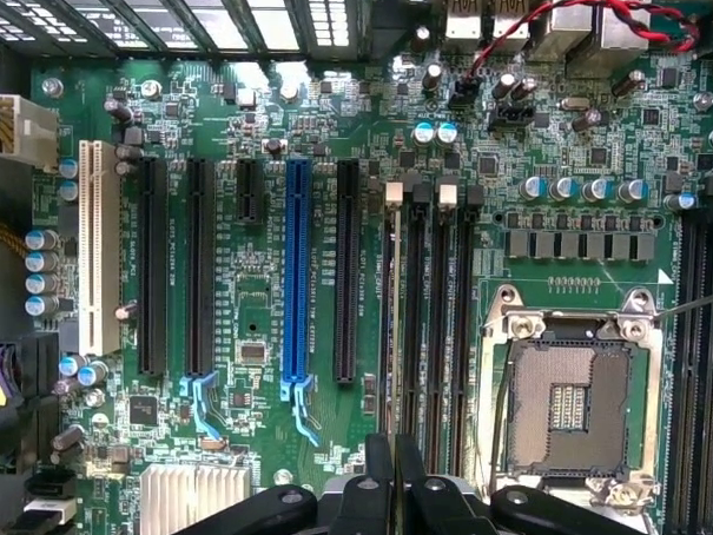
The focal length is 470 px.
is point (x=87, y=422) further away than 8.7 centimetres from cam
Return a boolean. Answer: true
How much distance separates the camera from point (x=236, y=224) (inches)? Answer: Its depth is about 7.7 inches.
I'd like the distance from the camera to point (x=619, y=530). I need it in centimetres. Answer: 8.1 centimetres or so.
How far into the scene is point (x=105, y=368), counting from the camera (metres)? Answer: Around 0.198 metres.
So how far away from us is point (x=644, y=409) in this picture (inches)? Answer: About 7.7 inches from the camera.
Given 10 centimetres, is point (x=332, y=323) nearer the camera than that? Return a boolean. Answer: false
